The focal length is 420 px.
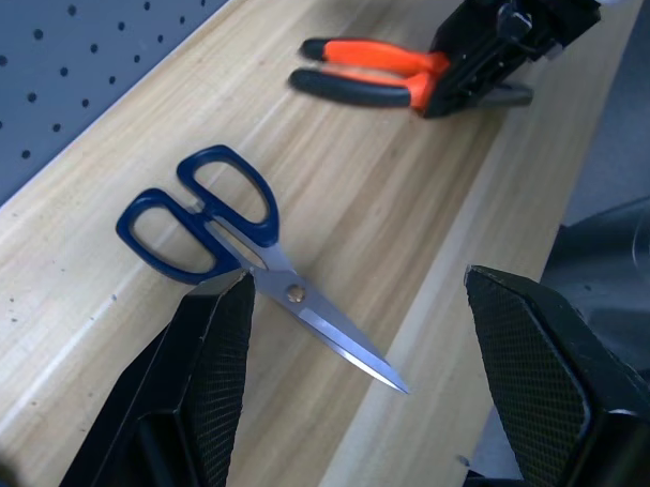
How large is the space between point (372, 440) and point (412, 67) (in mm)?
227

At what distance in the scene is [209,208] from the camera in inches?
9.31

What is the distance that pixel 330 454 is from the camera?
0.187m

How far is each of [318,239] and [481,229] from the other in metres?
0.093

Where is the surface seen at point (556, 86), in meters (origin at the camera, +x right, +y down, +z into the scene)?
(0.163, -0.111, 0.295)

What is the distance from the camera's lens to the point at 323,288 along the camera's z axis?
223 mm

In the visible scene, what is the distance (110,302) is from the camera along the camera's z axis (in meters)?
0.217

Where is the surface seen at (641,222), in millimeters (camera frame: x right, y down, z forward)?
(257, -17, 339)

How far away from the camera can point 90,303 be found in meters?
0.216

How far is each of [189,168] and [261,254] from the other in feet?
0.236

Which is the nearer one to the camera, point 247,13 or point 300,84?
point 300,84

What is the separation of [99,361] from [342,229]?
142 millimetres

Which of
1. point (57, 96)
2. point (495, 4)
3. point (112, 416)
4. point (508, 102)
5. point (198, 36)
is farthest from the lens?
point (198, 36)

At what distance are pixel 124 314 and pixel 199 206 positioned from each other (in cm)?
7.2

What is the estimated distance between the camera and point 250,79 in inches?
11.56

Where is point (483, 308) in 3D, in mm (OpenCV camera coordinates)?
(36, 15, 97)

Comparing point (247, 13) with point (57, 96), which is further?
point (247, 13)

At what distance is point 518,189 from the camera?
0.253 meters

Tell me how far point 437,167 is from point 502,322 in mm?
188

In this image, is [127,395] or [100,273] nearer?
[127,395]

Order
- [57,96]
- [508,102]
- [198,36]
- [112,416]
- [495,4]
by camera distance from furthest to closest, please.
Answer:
[198,36] → [508,102] → [57,96] → [495,4] → [112,416]

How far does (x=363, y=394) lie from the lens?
0.651ft

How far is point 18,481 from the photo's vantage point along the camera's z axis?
0.585ft
